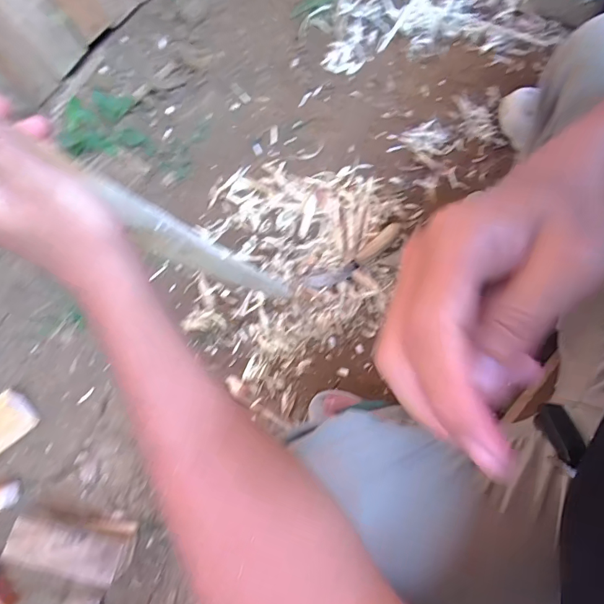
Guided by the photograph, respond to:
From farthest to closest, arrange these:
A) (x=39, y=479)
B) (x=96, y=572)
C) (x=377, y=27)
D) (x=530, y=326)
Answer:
(x=377, y=27) > (x=39, y=479) > (x=96, y=572) > (x=530, y=326)

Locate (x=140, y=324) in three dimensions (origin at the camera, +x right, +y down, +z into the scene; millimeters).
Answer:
(-94, 13, 261)

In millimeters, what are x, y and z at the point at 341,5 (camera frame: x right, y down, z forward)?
(86, -630, 875)

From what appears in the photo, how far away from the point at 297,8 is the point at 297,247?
54.0 cm

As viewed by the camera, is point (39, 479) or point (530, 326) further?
point (39, 479)

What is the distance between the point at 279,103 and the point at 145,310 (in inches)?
29.50

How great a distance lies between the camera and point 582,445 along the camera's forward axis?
383 millimetres

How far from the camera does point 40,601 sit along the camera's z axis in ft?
2.461

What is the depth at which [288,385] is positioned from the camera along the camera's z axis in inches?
30.14

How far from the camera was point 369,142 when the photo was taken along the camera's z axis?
0.776 metres

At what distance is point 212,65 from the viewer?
0.896m

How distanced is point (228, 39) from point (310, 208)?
473mm

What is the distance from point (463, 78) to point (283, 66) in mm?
378

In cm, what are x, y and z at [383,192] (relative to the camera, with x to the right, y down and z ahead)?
(15.2, -20.1, 75.2)

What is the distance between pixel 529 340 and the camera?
5.26 inches

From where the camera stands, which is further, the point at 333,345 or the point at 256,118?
the point at 256,118

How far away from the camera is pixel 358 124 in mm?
841

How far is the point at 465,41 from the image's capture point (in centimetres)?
79.7

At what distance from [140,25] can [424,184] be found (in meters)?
0.767

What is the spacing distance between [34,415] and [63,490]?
14.0 centimetres

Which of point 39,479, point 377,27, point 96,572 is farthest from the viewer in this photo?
point 377,27

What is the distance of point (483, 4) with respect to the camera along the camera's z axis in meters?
0.800
